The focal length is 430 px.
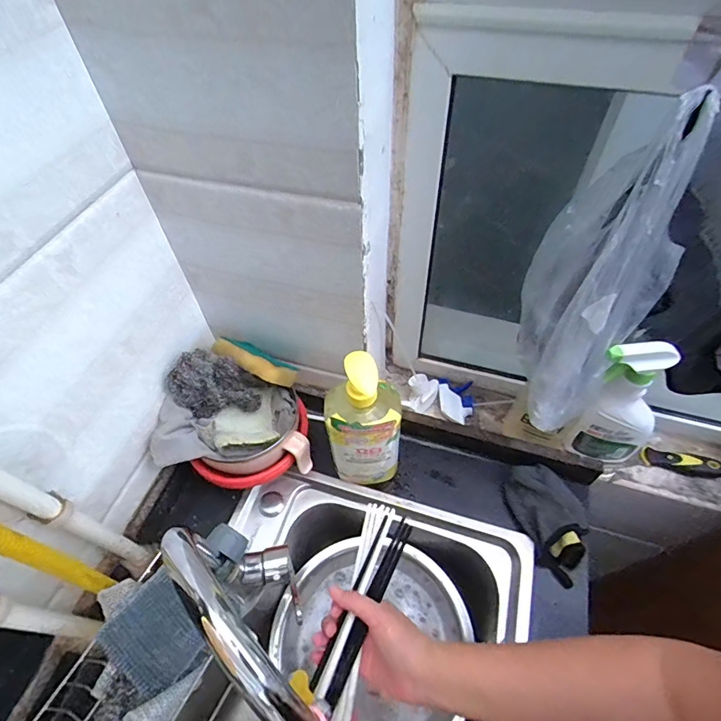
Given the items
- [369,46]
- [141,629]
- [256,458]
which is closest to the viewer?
[369,46]

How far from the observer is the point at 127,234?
0.462m

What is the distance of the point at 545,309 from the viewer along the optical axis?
0.506m

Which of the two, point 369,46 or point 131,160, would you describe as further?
point 131,160

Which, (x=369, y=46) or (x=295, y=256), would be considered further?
(x=295, y=256)

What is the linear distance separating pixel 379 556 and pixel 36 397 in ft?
1.229

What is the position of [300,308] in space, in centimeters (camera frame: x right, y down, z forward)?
(-7.7, -6.7, 55.0)

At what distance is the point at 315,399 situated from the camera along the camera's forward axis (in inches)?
28.13

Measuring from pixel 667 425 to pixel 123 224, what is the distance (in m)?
0.804

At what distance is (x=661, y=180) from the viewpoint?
36.1cm

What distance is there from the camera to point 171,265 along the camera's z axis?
1.791ft

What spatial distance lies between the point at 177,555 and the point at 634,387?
53.4 centimetres

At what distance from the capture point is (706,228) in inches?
39.87

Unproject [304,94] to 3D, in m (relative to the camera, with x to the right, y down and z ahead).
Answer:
(-0.044, -0.207, 0.334)

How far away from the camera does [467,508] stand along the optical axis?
639 mm

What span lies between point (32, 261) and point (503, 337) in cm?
69.5

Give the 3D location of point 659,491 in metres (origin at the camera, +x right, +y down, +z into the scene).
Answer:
(0.444, 0.195, 0.639)

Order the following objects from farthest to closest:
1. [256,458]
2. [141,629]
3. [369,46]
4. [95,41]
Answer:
[256,458]
[141,629]
[95,41]
[369,46]

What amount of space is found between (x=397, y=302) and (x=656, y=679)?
489 millimetres

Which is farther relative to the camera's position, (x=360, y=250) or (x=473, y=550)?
(x=473, y=550)

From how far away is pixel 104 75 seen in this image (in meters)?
0.377

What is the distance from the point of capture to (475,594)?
1.977 feet

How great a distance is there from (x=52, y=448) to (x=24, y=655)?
0.247 meters
